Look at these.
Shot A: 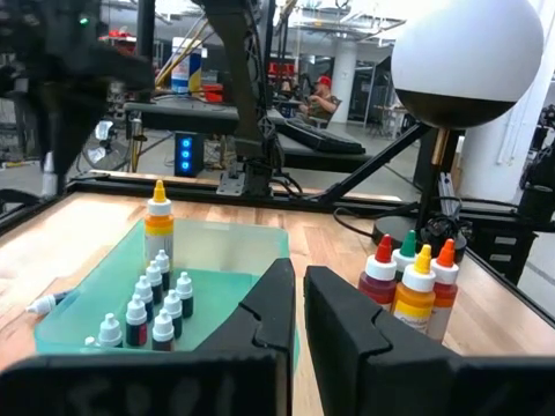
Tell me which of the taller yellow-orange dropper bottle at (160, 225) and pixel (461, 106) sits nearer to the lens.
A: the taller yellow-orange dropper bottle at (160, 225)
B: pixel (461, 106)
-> A
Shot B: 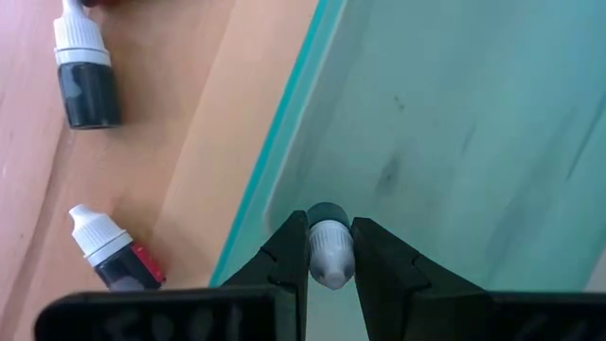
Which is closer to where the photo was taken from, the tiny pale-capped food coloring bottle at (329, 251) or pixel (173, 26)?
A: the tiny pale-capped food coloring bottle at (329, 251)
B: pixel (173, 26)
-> A
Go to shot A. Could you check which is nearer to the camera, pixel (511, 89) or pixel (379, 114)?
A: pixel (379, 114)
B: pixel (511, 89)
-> B
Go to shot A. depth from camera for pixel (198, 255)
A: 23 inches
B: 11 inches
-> A
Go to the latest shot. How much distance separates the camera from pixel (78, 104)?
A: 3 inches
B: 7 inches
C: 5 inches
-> C
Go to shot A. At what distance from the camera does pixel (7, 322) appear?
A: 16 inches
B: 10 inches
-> A
